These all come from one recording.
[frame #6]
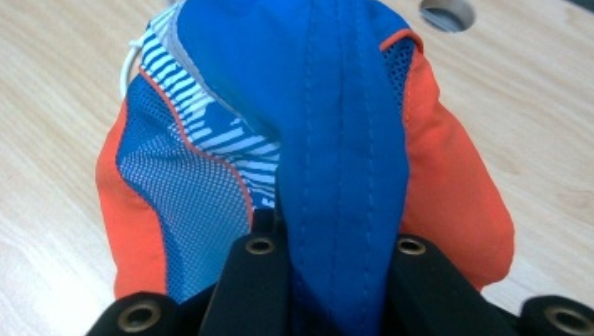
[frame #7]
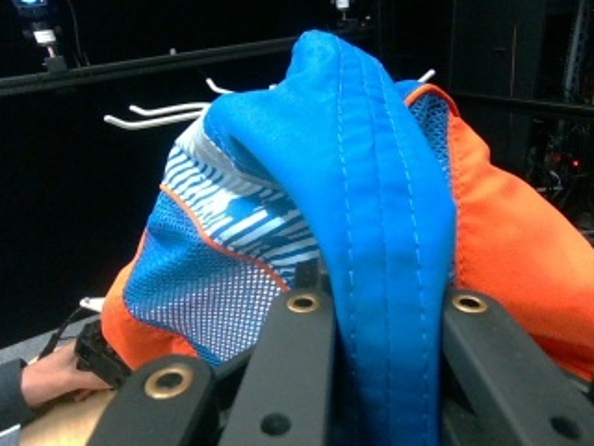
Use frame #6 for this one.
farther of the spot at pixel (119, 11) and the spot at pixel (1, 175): The spot at pixel (119, 11)
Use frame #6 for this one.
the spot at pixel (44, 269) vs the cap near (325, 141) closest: The cap near (325, 141)
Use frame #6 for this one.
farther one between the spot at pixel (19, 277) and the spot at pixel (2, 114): The spot at pixel (2, 114)
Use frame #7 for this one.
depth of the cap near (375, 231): 7.8 cm
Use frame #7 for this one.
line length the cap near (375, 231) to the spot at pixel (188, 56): 127.4 cm
